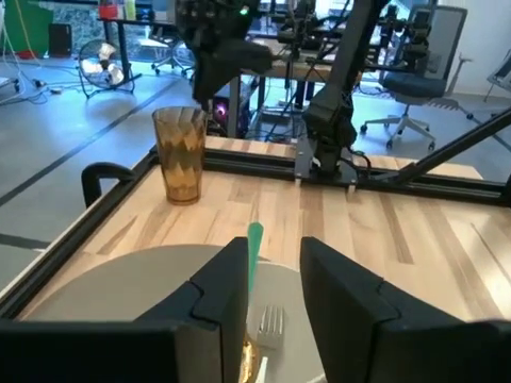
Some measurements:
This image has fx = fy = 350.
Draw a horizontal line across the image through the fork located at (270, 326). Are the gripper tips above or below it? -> above
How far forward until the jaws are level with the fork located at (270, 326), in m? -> 0.223 metres
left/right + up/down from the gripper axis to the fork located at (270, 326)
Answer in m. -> right by 0.019 metres, down by 0.220 metres
